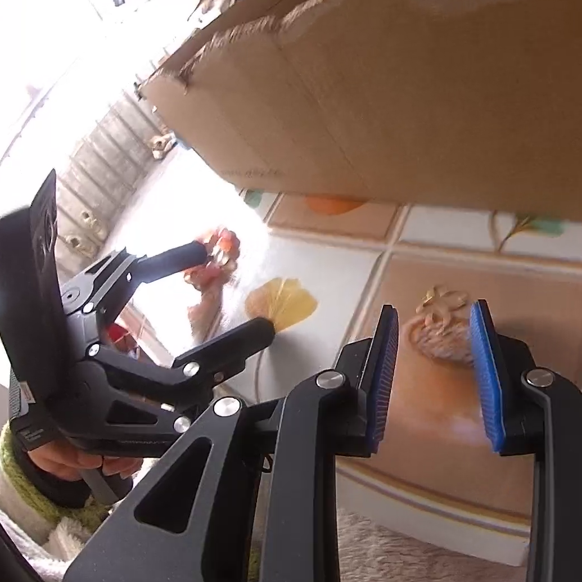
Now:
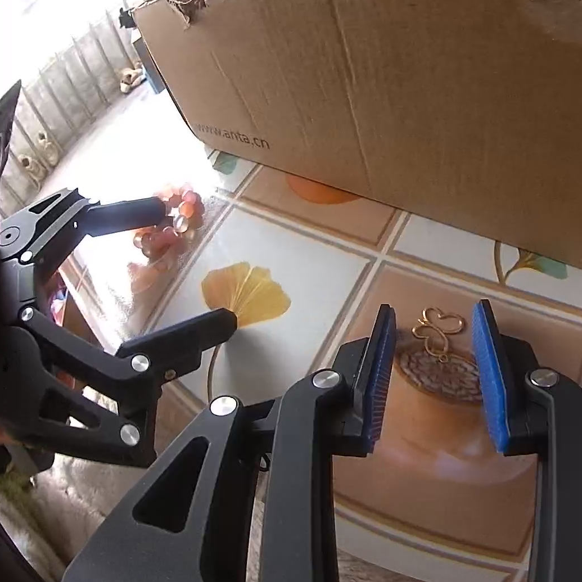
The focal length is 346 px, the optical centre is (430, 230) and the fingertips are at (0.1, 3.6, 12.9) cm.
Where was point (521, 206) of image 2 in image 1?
[497, 174]
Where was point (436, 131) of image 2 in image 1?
[398, 126]
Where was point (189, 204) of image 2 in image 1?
[226, 241]
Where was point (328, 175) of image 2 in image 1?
[337, 188]
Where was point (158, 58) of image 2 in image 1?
[175, 122]
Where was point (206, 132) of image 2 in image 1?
[231, 176]
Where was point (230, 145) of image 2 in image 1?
[253, 182]
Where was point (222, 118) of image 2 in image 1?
[239, 161]
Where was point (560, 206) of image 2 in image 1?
[529, 164]
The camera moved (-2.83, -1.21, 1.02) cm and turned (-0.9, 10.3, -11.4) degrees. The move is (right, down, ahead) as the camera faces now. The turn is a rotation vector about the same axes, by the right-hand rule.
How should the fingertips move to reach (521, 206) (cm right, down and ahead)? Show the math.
Same point in image 1: (497, 174)
Lens distortion: small
With the camera's turn undone = (497, 174) rotated by (0.9, -10.3, 11.4) degrees = (445, 178)
Shift in x = 445 - 521 = -76 px
Pixels from centre = 445 - 430 = 15 px
Depth = (focal length · move right - pixels from centre · move ahead) / shift = (346 · (-2.83) - 15 · 1.02) / (-76) = (-979.18 - 15.3) / (-76) = -994.48 / (-76) = 13.1 cm
Right of the camera = (x - centre x) · depth / focal length = (521 - 430) · 13.1 / 346 = 3.4 cm
Down from the camera = (y - centre y) · depth / focal length = (206 - 230) · 13.1 / 346 = -0.9 cm
From the fingertips = (right, down, depth) - fingertips = (3.4, -0.9, 13.1) - (0.1, 3.6, 12.9) = (3.3, -4.5, 0.2) cm
Between the fingers? no
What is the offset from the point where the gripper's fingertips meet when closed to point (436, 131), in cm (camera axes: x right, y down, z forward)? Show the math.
Same point in image 1: (398, 126)
Lens distortion: small
With the camera's turn undone = (398, 126) rotated by (0.9, -10.3, 11.4) degrees = (356, 106)
Shift in x = 356 - 436 = -80 px
Pixels from centre = 356 - 430 = -74 px
Depth = (focal length · move right - pixels from centre · move ahead) / shift = (346 · (-2.83) - (-74) · 1.02) / (-80) = (-979.18 - (-75.48)) / (-80) = -903.7 / (-80) = 11.3 cm
Right of the camera = (x - centre x) · depth / focal length = (436 - 430) · 11.3 / 346 = 0.2 cm
Down from the camera = (y - centre y) · depth / focal length = (131 - 230) · 11.3 / 346 = -3.2 cm
From the fingertips = (right, down, depth) - fingertips = (0.2, -3.2, 11.3) - (0.1, 3.6, 12.9) = (0.1, -6.8, -1.6) cm
Between the fingers? no
